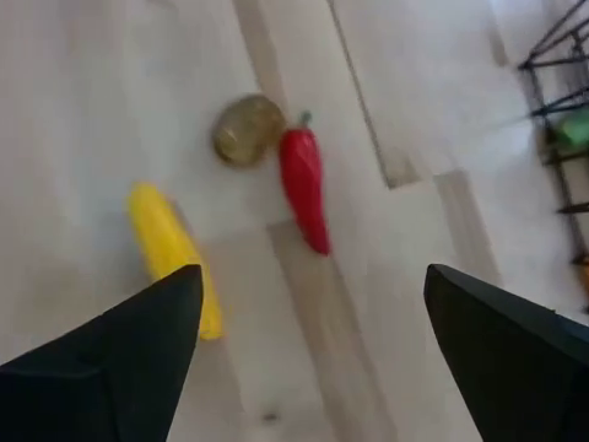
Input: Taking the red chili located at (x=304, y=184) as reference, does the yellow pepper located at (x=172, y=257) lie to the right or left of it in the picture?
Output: Left.
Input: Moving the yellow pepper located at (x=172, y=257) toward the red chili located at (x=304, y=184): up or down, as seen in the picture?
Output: Up.
